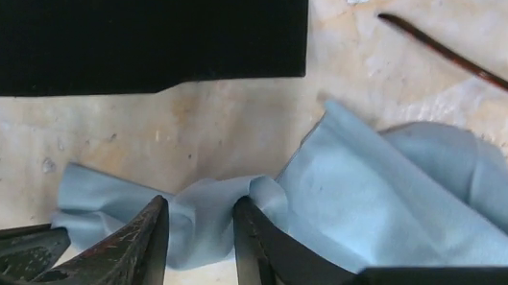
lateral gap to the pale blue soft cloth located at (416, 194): right by 7.7cm
